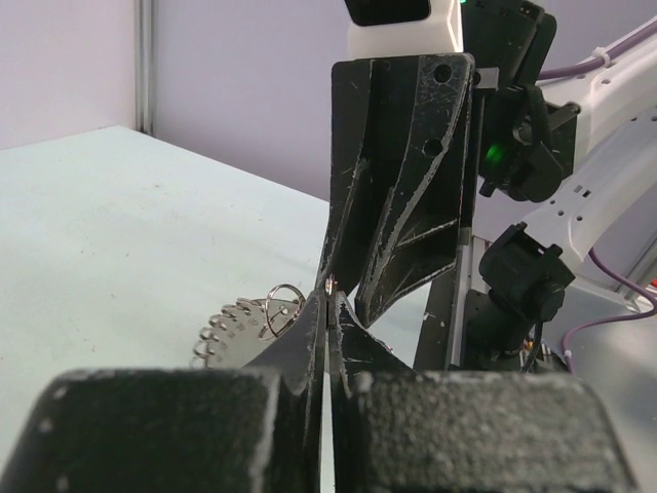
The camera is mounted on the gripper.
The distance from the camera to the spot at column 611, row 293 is 0.713 metres.
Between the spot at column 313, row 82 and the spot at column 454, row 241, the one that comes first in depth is the spot at column 454, row 241.
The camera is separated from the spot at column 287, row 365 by 0.081 metres.
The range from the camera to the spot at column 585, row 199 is 0.404 metres.
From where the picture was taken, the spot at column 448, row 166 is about 0.185 metres away.
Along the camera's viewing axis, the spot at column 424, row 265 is 0.199 metres out.
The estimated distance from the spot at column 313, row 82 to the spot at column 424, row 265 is 0.641 metres.
